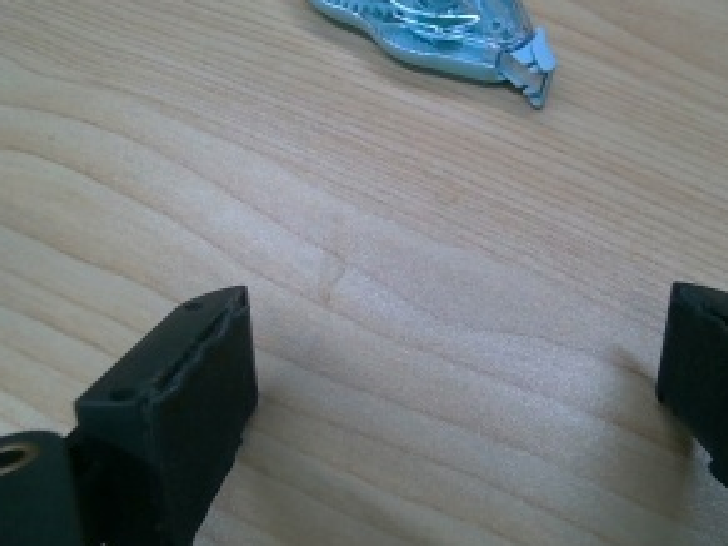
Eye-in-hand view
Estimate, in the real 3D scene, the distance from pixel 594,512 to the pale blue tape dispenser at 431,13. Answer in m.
Just about 0.124 metres.
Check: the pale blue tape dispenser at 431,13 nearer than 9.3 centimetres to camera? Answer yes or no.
No.
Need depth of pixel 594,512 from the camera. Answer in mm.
I'd estimate 90 millimetres.
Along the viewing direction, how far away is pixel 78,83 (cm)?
Roughly 15.2 centimetres from the viewpoint.
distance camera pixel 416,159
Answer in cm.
About 13.1 centimetres.
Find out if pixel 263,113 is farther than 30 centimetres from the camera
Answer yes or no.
No.
